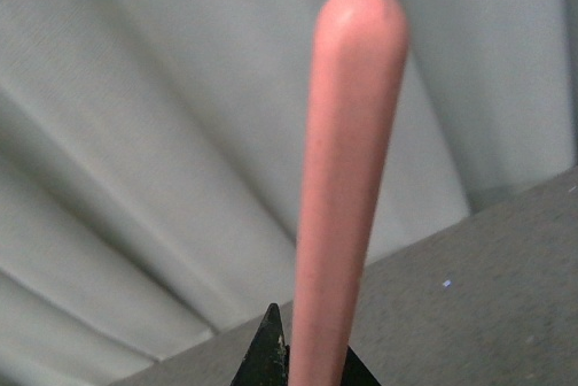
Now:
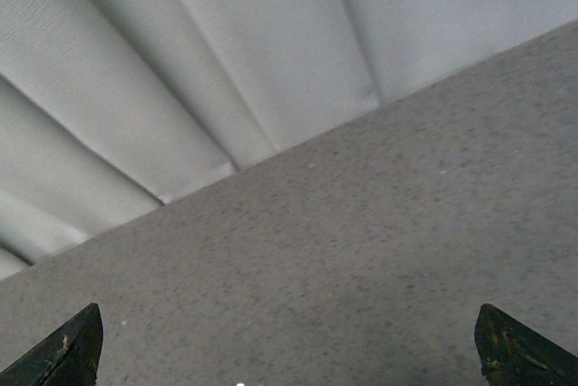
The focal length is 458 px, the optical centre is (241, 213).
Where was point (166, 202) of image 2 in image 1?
[161, 360]
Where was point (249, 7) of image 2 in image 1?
[207, 240]
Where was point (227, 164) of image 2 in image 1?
[207, 331]
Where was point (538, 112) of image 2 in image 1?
[433, 298]
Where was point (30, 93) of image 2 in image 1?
[54, 300]
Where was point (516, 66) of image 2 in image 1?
[419, 257]
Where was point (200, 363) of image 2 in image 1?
out of view
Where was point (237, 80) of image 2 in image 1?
[206, 280]
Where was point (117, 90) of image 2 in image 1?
[117, 292]
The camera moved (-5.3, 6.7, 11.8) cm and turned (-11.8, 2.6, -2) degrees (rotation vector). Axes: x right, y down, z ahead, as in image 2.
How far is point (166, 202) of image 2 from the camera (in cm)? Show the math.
Same point in image 1: (161, 360)
Lens distortion: small
Corrected for the turn = (161, 360) rotated by (11.8, -2.6, 2) degrees = (140, 259)
Shift in y = 259 - 202 = 57 px
Pixels from centre = 259 - 213 = 46 px
Depth = (focal length * move down - pixels from centre * move ahead) / shift = (458 * 6.7 - 46 * 11.8) / 57 = (3068.6 - 542.8) / 57 = 2525.8 / 57 = 44.3 cm
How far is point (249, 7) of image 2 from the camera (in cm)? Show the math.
Same point in image 1: (207, 240)
Lens distortion: small
Corrected for the turn = (207, 240) rotated by (11.8, -2.6, 2) degrees = (186, 143)
Shift in y = 143 - 7 = 136 px
Pixels from centre = 143 - 213 = -70 px
Depth = (focal length * move down - pixels from centre * move ahead) / shift = (458 * 6.7 - (-70) * 11.8) / 136 = (3068.6 - (-826)) / 136 = 3894.6 / 136 = 28.6 cm
